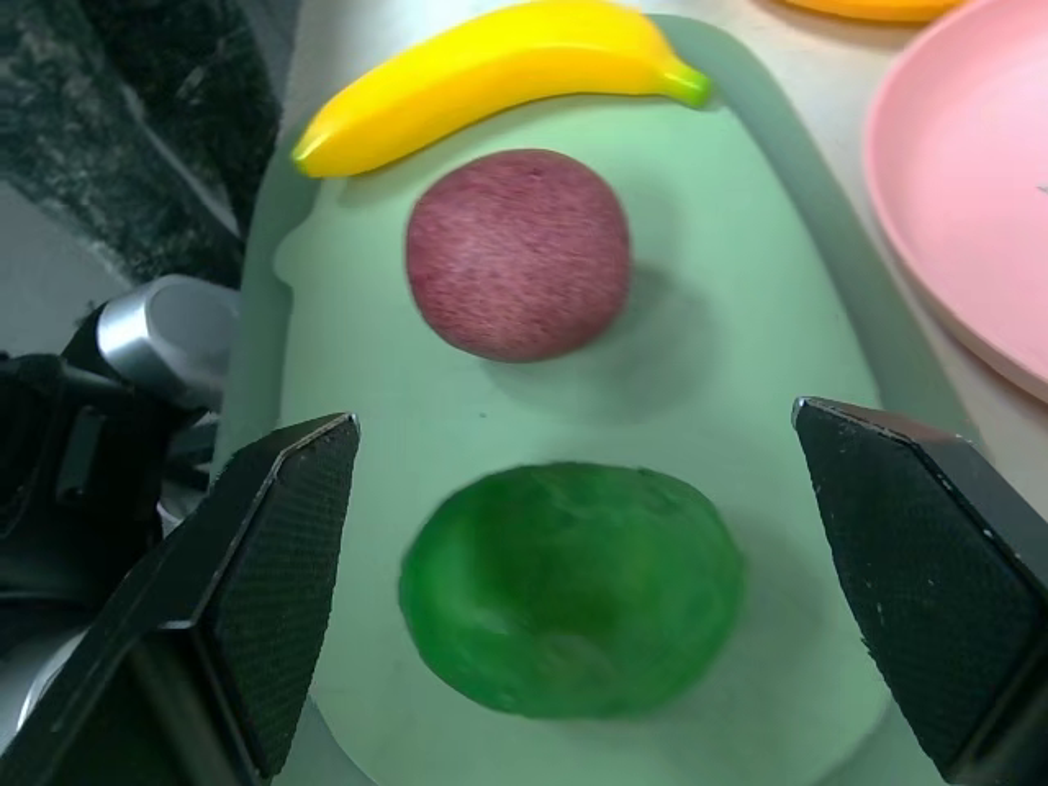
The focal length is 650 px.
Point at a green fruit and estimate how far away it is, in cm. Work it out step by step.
Position in the image: (569, 590)
Edges: (400, 591), (742, 591)
Size in the image = 742 - 400 = 342 px
Real size: about 6.6 cm
Distance from the camera = focal length * real size / size in the image = 650 * 6.6 / 342 = 12.5 cm
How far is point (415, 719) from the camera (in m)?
0.161
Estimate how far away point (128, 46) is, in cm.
68.5
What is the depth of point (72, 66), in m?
0.572
